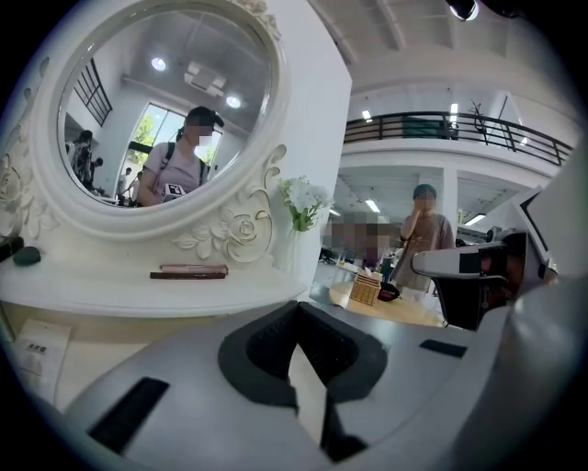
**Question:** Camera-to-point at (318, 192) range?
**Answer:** 32.6 centimeters

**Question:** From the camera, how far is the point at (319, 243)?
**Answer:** 62.7 centimeters

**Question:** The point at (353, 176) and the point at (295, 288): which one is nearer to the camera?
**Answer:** the point at (295, 288)

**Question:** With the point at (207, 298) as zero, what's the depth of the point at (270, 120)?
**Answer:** 9.6 centimeters

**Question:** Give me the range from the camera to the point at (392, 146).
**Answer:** 190.1 centimeters

